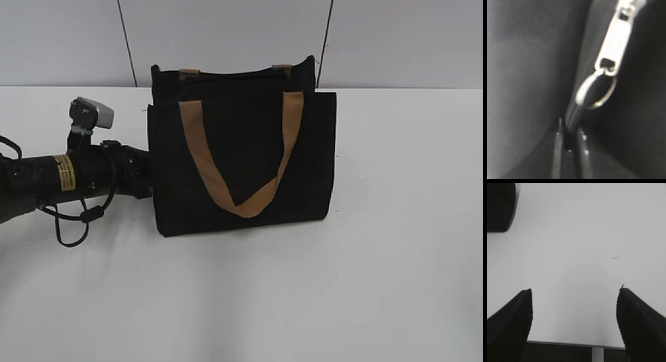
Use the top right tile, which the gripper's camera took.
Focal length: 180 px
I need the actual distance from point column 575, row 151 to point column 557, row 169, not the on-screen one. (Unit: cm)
roughly 3cm

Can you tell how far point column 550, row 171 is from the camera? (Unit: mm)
roughly 65mm

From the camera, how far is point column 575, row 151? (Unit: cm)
roughly 10cm

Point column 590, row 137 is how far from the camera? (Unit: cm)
roughly 9cm

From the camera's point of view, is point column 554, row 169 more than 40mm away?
yes

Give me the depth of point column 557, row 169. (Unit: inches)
roughly 3in

